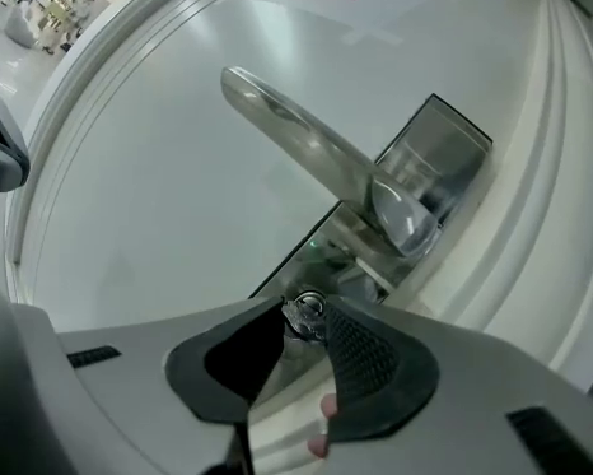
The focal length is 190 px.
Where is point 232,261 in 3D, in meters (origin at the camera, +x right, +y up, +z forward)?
(-0.050, -0.020, 0.150)

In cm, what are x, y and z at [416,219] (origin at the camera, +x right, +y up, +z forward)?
(4.7, 0.6, 6.8)

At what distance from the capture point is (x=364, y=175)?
0.07 meters

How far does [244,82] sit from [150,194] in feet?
0.54

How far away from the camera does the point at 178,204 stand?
6.42 inches

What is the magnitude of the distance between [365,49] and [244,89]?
0.524ft

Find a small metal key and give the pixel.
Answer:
(303, 315)

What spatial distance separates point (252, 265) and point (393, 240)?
0.346 ft

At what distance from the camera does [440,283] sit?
0.349ft

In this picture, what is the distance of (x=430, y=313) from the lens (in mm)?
98

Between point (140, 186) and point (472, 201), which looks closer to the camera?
point (472, 201)

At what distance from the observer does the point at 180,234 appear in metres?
0.16

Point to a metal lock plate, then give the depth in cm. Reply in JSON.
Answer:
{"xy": [442, 161], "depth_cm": 11.5}

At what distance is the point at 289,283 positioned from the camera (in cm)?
13.3

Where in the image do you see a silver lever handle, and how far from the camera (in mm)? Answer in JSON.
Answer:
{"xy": [308, 147], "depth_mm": 73}

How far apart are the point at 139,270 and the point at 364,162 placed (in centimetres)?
22.5

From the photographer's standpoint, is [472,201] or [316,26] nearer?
[472,201]

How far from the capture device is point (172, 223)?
0.538 ft

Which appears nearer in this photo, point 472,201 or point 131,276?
point 472,201

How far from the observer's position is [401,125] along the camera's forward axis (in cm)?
12.5
